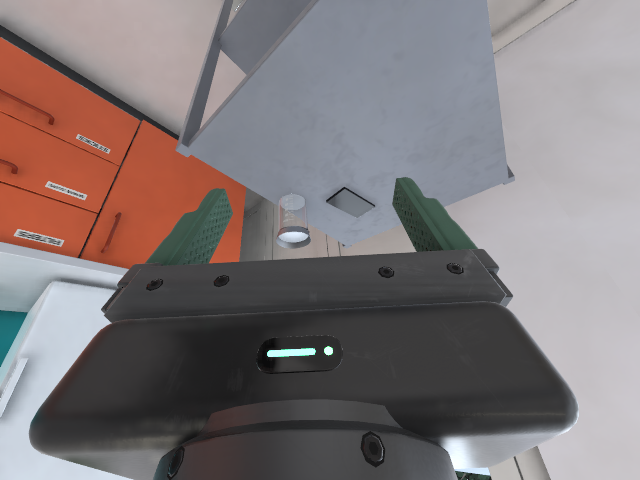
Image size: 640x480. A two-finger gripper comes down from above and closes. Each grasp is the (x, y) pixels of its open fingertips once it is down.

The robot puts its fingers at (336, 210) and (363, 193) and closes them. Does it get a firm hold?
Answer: Yes

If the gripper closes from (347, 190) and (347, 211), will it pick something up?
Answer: No

